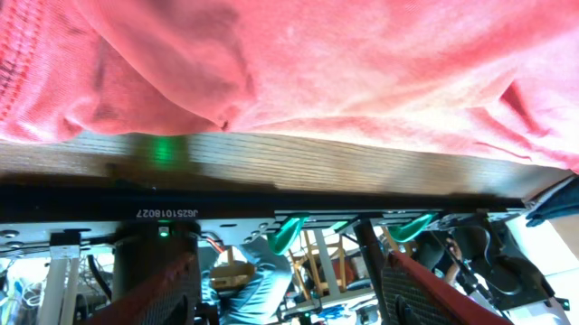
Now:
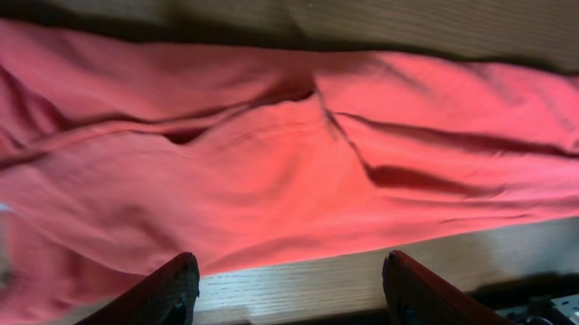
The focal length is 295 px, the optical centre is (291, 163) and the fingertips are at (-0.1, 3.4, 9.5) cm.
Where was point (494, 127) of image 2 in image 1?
out of view
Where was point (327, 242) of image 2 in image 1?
[385, 131]
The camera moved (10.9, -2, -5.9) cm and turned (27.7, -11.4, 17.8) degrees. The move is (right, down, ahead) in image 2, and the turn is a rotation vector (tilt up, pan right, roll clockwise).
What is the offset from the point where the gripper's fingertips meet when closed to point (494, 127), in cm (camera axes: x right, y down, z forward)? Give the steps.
Same point in image 1: out of view, so can't triangulate
Depth ≈ 26.5 cm
Right of the camera ≈ 18.5 cm
Down from the camera ≈ -3.2 cm
Offset = (right, down, depth) - fingertips = (18.5, -3.2, 26.5) - (-0.1, 3.4, 9.5) = (18.6, -6.6, 17.0) cm
Between the fingers? no
